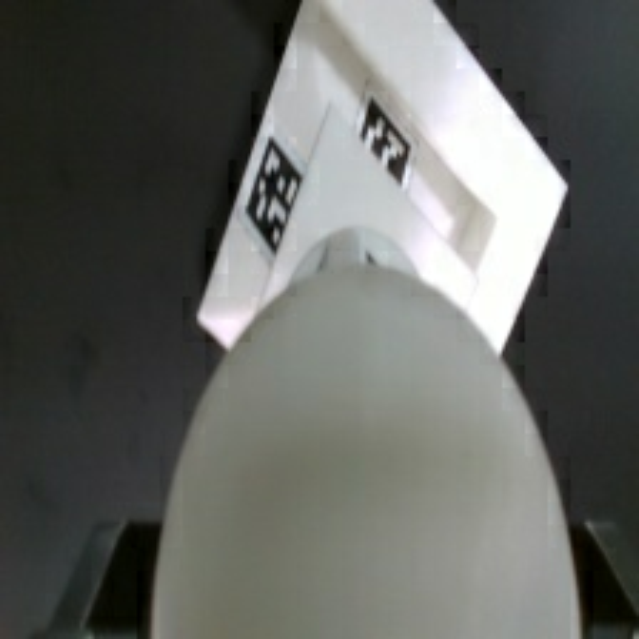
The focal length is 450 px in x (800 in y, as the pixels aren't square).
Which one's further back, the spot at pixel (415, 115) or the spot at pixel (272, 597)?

the spot at pixel (415, 115)

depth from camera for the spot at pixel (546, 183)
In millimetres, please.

177 mm

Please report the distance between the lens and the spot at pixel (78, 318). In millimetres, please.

198 mm

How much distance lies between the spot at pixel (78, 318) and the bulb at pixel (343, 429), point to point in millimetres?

173 mm

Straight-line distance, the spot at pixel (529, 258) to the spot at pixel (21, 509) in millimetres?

234 mm

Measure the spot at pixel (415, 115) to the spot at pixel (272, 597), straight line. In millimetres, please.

132 mm

